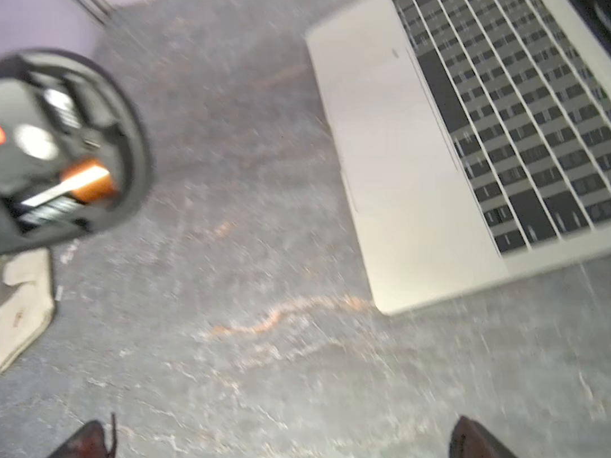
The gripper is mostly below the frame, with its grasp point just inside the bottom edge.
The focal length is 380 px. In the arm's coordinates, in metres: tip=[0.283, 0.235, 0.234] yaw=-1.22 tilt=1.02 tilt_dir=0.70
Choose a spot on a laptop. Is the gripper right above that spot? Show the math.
Laptop: pixel (530, 145)
Going straight down, the gripper lands at: (425, 441)
Error right in the image ≈ 0.106 m
Error up in the image ≈ 0.183 m
Image right, in the arm's axes = (cos(yaw), sin(yaw)) = (cos(-1.22), sin(-1.22)) = (0.344, -0.939)
Image up, in the arm's axes = (-sin(yaw), cos(yaw)) = (0.939, 0.344)
Move = error right × image right + error up × image up = 0.106 × (0.344, -0.939) + 0.183 × (0.939, 0.344) = (0.208, -0.037) m
Goal = tip + move = (0.283, 0.235) + (0.208, -0.037) = (0.491, 0.198) m
Length of the move = √(0.208² + (-0.037)²) = 0.211 m
Lined up (within 0.02 m)? 0.211 ≥ 0.02, so no
